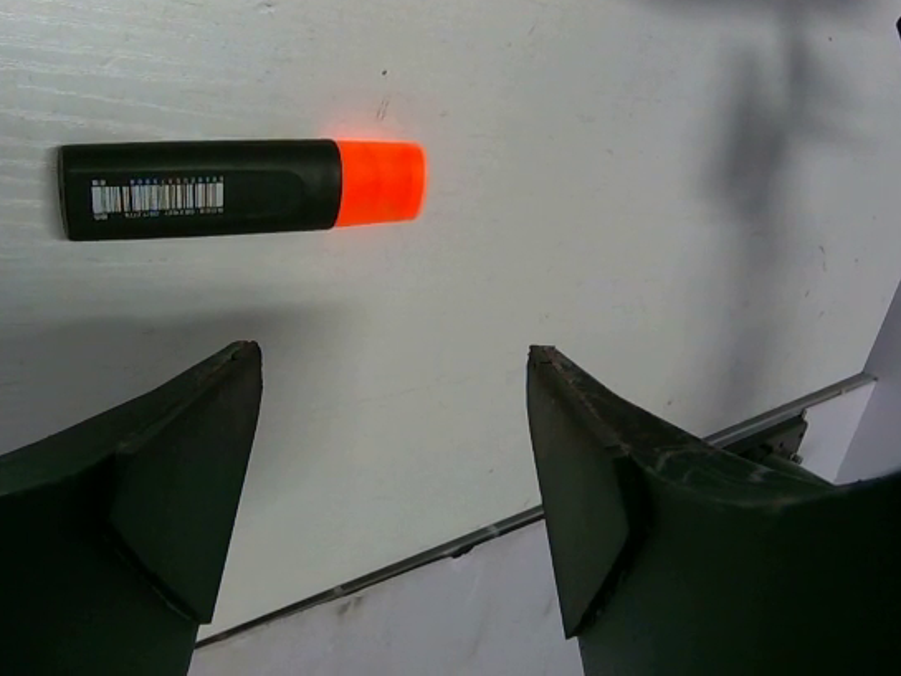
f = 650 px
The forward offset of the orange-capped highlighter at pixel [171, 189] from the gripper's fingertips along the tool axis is 4cm.
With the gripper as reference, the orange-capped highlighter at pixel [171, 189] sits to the left.
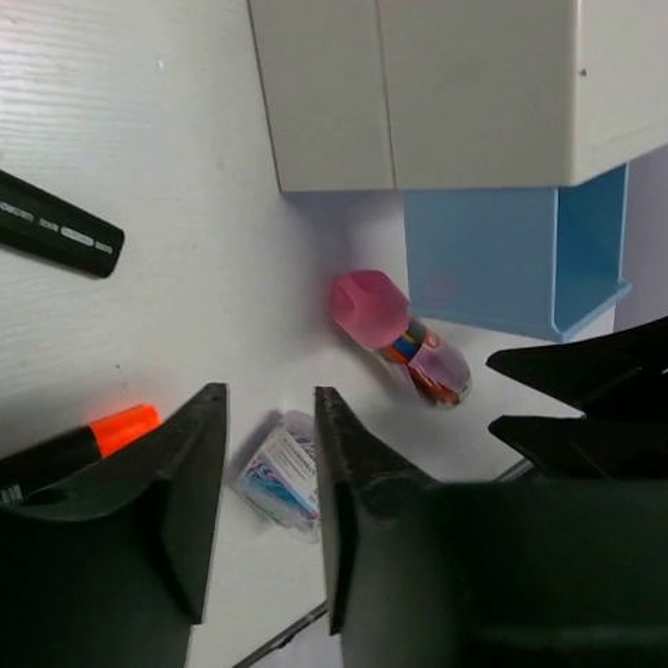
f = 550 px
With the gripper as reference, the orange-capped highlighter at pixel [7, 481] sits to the left.
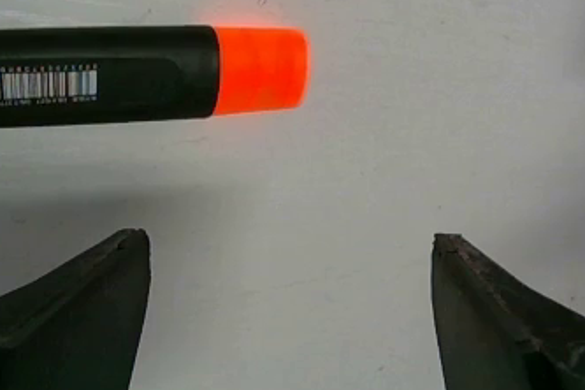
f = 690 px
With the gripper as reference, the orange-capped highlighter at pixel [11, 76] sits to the left.
